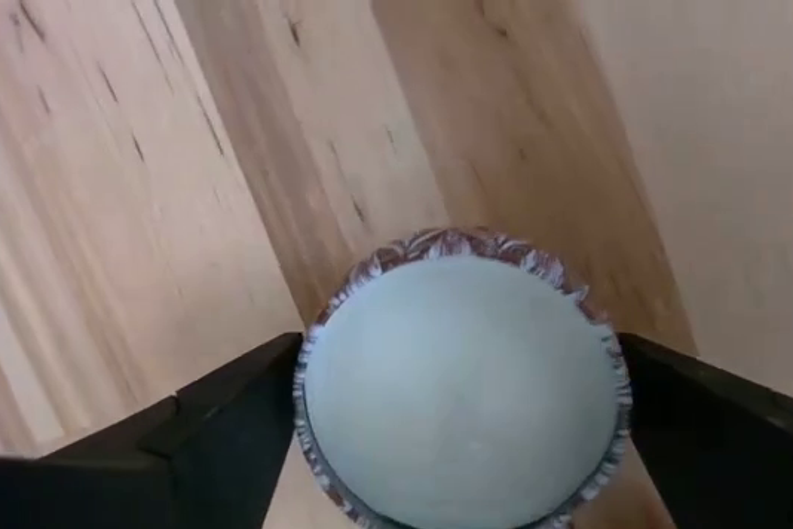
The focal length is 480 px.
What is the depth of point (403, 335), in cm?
8.3
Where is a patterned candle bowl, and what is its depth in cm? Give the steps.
Pixel: (462, 394)
Edge pixels: (294, 379), (627, 382)
Apparent size = sqrt((627 - 294)**2 + (382 - 379)**2) = 333 px
Real size ~ 5.8 cm
Distance from the camera = focal length * real size / apparent size = 480 * 5.8 / 333 = 8.4 cm
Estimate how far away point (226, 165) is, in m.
0.118
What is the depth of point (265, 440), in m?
0.084
